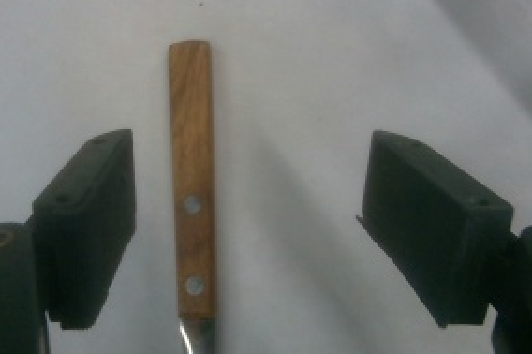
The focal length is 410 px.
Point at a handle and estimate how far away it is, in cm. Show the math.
Location: (192, 177)
Edges: (176, 198), (215, 197)
Span in pixels = sqrt((215 - 176)**2 + (198 - 197)**2) = 39 px
Real span ~ 1.4 cm
Distance = focal length * real span / span in pixels = 410 * 1.4 / 39 = 14.7 cm
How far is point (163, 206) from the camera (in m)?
0.154
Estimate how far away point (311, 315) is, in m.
0.144
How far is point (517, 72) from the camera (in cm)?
15.1
